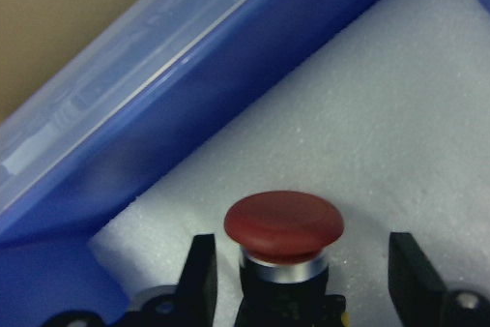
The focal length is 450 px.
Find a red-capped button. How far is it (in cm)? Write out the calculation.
Position in the image: (284, 226)
Edges: (225, 227), (343, 227)
Span in pixels = 343 − 225 = 118 px
Real span ≈ 3.6 cm
Distance = focal length × real span ÷ span in pixels = 450 × 3.6 ÷ 118 = 13.7 cm
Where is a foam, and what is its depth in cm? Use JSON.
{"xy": [419, 122], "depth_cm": 16.0}
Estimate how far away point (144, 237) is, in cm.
17.1
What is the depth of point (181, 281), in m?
0.124
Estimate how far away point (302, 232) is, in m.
0.131
